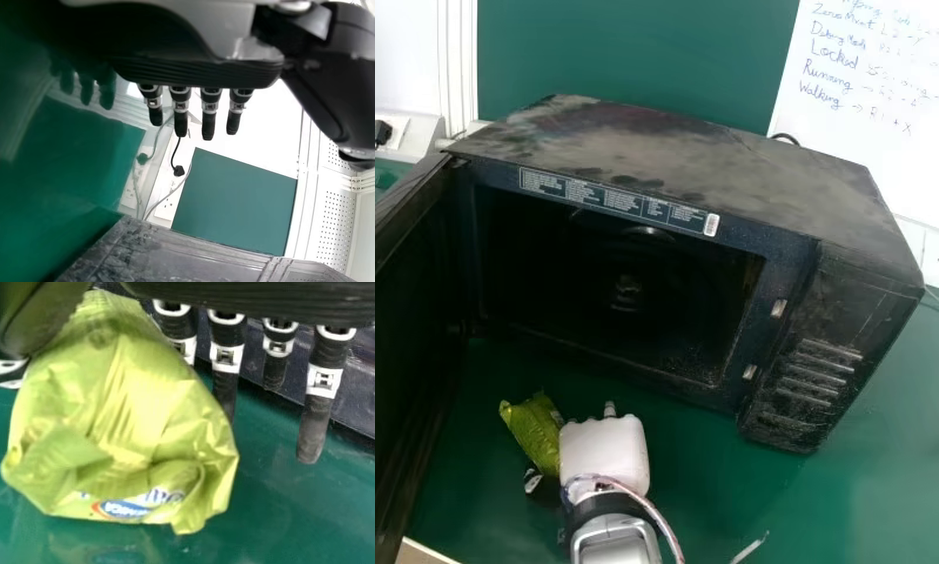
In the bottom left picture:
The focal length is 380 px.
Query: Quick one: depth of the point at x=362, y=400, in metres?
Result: 0.207 m
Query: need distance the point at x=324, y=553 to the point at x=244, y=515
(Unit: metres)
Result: 0.032 m
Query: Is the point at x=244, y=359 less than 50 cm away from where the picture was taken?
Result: Yep
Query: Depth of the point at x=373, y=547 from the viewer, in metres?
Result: 0.127 m
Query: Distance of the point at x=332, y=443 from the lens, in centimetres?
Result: 20.7 cm
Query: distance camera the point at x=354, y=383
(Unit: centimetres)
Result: 20.9 cm
